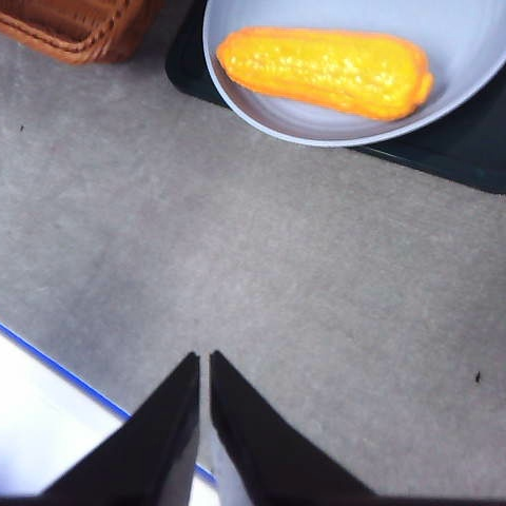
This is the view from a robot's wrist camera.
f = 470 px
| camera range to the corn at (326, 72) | 282 millimetres |
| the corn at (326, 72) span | 135 millimetres |
